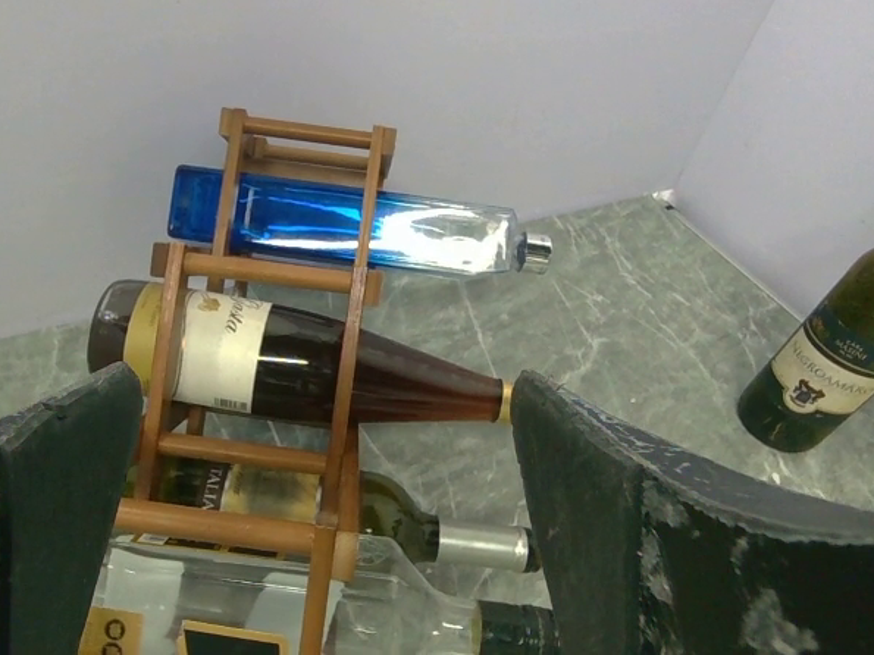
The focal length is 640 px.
Query: To centre the green bottle seen at x=206, y=485 in view, should the wrist camera pan right or left?
Result: left
Query: If a robot asked for the item further right, in the camera's view, chose wrongly, which did it take, the blue bottle seen at x=457, y=240 or the green bottle seen at x=206, y=485?
Result: the green bottle
Query: In the camera's view, shifting the gripper which way, right or left, would widen the sideways gap to the blue bottle seen at x=457, y=240?
Result: left
